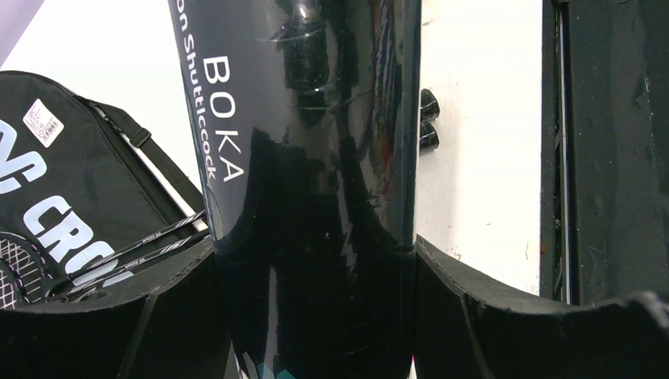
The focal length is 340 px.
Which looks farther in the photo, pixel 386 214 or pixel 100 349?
pixel 386 214

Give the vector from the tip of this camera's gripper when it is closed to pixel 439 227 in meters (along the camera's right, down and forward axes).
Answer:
(0.101, 0.013, 0.158)

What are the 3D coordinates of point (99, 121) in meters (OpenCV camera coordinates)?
(-0.276, -0.086, 0.399)

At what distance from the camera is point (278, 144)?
0.081 m

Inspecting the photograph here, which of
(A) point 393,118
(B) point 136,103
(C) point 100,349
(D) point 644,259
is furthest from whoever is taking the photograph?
(B) point 136,103

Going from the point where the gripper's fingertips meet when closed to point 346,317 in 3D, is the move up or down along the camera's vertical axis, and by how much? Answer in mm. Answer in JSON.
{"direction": "down", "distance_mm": 18}

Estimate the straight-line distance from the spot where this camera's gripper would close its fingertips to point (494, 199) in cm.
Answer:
22.0

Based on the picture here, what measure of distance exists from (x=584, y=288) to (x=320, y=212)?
0.938 feet

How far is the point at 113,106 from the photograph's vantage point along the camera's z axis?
0.416 meters

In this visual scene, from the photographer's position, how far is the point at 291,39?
7.4 cm

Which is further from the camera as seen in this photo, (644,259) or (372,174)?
(644,259)

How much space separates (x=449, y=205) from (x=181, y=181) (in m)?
0.275

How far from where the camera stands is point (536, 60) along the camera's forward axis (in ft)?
1.157

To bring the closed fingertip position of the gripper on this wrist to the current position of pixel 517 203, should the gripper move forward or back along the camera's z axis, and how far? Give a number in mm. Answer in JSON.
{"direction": "forward", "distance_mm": 155}

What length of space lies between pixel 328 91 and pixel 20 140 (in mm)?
510

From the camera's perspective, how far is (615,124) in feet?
1.030

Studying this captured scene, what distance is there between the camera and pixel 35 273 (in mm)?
339

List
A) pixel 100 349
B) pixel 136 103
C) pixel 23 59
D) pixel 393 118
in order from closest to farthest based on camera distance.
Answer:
pixel 100 349 < pixel 393 118 < pixel 136 103 < pixel 23 59

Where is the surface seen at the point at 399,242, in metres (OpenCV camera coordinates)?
(0.019, 0.014, 0.098)

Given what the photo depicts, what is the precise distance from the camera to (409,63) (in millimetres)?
84

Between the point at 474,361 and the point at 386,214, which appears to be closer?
the point at 474,361

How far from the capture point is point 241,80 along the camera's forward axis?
78 millimetres

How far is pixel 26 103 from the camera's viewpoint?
0.423m

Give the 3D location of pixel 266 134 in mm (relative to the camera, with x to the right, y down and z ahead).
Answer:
(-16, -14, 81)

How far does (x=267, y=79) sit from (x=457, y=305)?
69mm

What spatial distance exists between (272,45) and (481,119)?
0.312 m

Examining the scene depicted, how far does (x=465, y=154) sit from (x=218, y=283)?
0.908 feet
